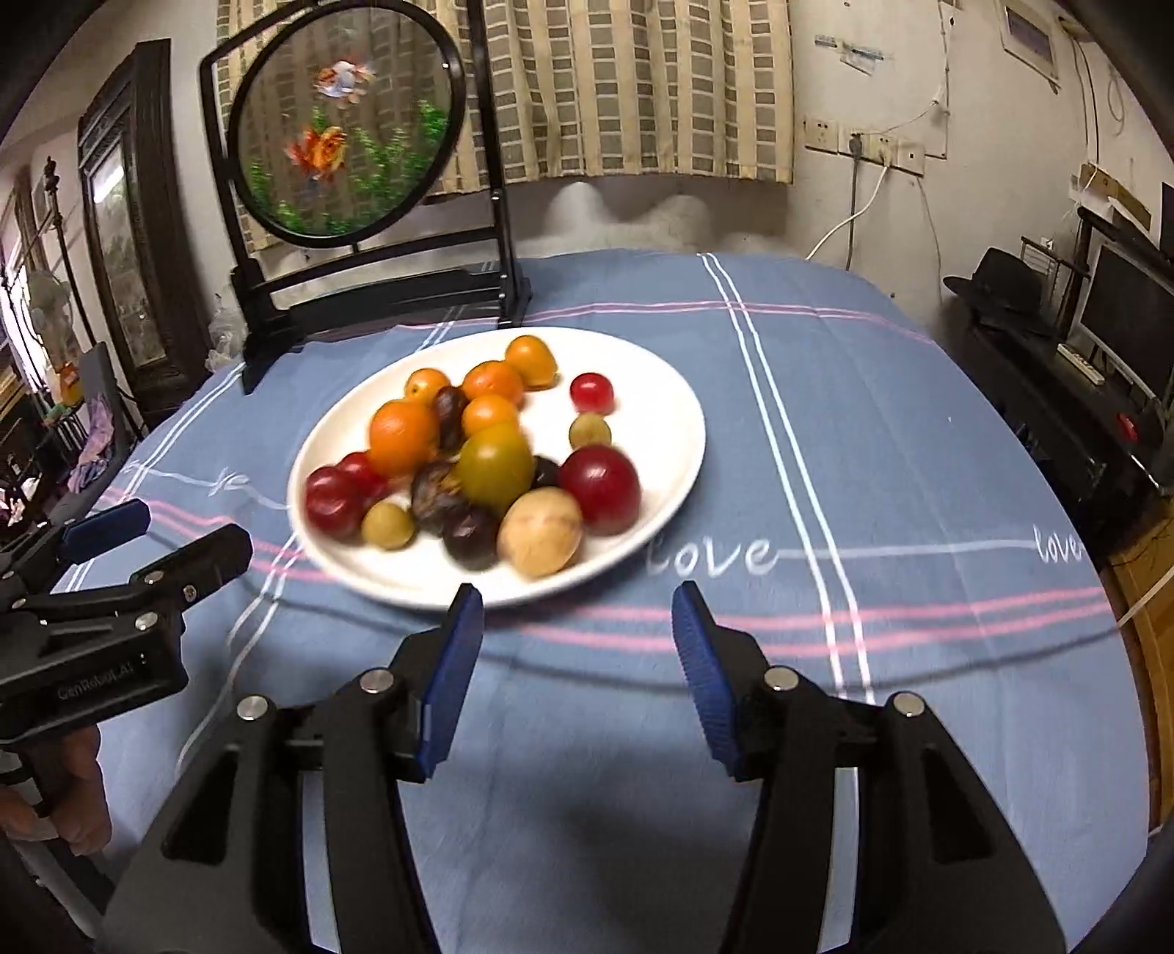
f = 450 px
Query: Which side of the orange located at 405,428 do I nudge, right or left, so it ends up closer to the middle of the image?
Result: left
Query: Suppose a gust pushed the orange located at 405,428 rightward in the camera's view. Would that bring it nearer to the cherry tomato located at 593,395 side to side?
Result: yes
